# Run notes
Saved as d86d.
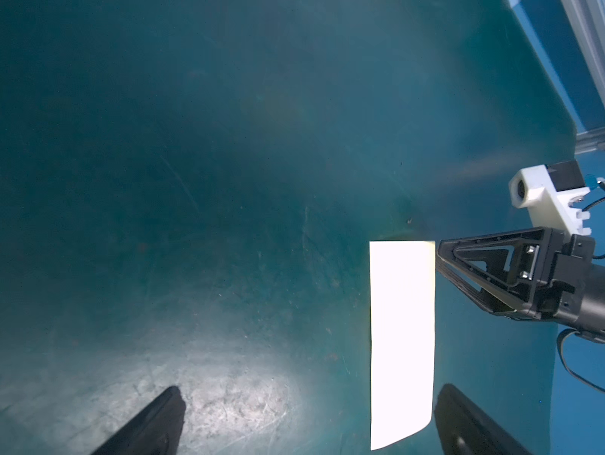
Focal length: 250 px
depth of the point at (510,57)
0.406 m.
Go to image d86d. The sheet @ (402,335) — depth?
0.261 m.
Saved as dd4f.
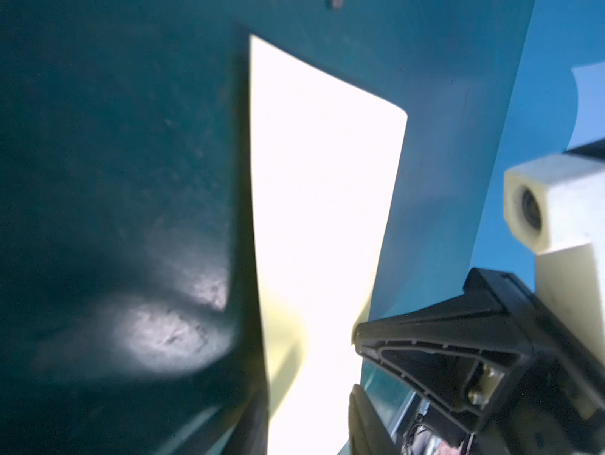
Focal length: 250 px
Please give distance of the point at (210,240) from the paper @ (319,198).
0.043 m.
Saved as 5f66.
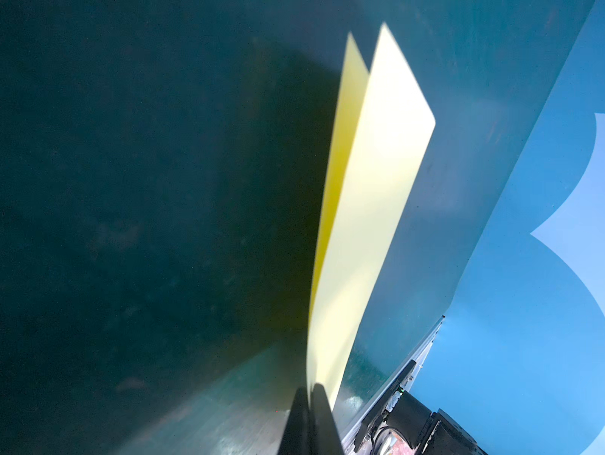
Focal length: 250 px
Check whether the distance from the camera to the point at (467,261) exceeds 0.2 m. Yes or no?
Yes.
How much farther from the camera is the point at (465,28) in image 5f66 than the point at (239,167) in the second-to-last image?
0.044 m.
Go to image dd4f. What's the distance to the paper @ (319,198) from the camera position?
0.096 m.
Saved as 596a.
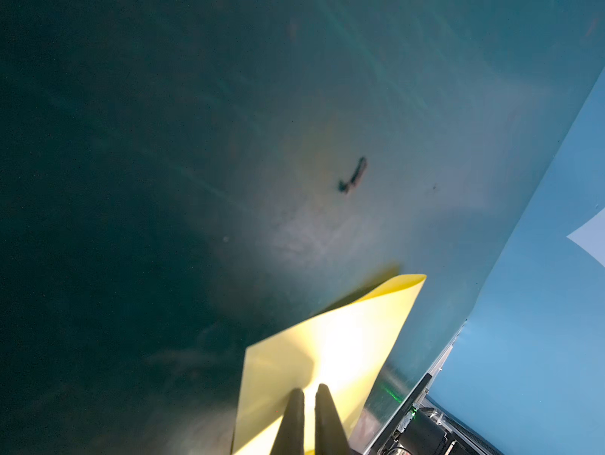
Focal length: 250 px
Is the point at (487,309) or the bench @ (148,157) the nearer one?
The bench @ (148,157).
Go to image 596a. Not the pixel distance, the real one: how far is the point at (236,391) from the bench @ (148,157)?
0.064 m.
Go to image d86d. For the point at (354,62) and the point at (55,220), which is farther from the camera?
The point at (354,62).
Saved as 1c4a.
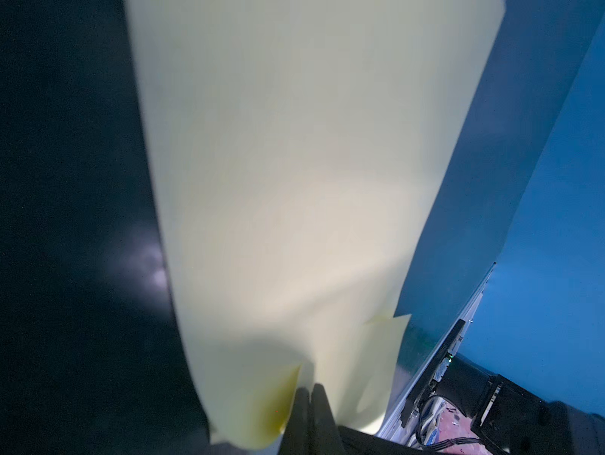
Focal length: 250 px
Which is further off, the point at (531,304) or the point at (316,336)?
The point at (531,304).
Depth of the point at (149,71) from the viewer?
0.039 m.
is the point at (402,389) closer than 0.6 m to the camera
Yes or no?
Yes.
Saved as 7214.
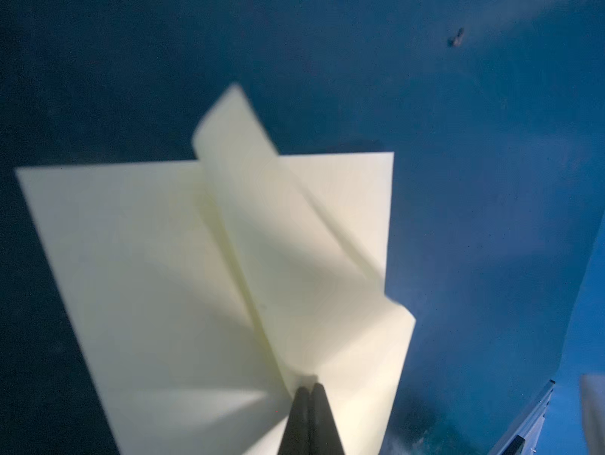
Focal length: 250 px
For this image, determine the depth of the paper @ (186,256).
0.069 m.
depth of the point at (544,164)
0.185 m.
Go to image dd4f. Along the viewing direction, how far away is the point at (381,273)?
0.162 m.
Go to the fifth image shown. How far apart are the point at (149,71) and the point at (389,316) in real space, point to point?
0.143 m.
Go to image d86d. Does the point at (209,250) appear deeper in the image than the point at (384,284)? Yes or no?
No.
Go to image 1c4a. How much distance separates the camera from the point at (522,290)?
0.436 m.
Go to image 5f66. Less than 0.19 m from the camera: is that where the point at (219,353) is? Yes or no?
Yes.
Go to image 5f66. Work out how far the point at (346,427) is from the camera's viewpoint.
0.255 m.
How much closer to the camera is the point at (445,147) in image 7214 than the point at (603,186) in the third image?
0.230 m.
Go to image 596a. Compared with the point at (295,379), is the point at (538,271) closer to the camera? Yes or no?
No.
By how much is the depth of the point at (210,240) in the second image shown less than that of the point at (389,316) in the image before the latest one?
0.070 m.
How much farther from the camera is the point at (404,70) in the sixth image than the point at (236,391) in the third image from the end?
0.023 m.
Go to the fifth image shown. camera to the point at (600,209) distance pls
0.341 m.
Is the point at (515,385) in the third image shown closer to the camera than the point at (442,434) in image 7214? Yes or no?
No.
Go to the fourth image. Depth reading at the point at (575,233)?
0.343 m.
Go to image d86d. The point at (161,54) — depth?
0.166 m.
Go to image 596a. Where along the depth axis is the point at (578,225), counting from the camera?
0.339 m.
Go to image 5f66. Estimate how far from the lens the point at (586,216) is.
0.364 m.
